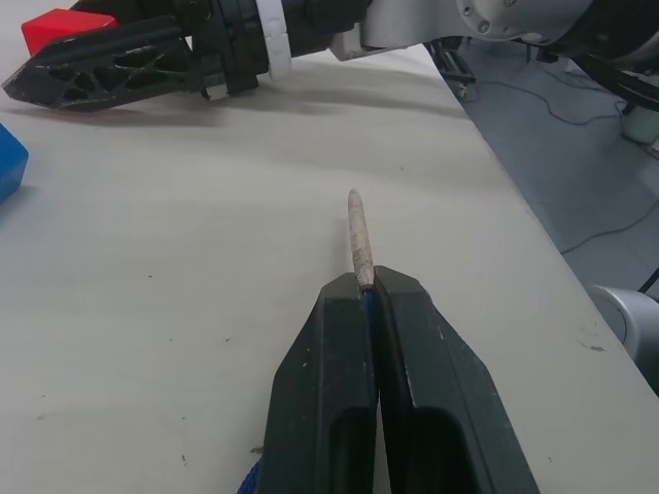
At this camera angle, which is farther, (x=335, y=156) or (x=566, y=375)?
(x=335, y=156)

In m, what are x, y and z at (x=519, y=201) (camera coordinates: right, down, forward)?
(0.080, -0.019, 0.171)

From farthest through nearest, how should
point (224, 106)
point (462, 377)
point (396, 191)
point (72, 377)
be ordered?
point (224, 106)
point (396, 191)
point (72, 377)
point (462, 377)

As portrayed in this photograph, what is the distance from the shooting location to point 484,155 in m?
0.20

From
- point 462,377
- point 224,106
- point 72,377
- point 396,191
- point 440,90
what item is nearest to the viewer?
point 462,377

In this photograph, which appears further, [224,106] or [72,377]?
[224,106]

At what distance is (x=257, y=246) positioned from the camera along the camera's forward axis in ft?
0.42

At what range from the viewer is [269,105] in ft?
0.67

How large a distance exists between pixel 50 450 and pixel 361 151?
0.15m

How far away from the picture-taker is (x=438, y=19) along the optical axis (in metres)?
0.20

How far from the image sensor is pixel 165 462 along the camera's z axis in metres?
0.08

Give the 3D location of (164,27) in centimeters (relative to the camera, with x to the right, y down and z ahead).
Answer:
(-6.6, -8.7, 15.9)

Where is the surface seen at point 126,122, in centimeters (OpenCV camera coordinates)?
(-8.7, -5.2, 17.2)

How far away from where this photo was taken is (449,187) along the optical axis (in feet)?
0.56

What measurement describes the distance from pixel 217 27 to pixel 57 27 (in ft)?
0.22

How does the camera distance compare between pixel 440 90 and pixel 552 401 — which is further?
pixel 440 90

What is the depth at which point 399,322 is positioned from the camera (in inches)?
2.81

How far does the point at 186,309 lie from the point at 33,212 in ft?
0.22

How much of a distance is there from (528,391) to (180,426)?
0.09 metres

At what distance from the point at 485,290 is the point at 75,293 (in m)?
0.12

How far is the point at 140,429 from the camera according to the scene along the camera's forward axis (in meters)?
0.08

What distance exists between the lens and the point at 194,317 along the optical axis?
106 mm

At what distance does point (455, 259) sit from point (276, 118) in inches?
4.38
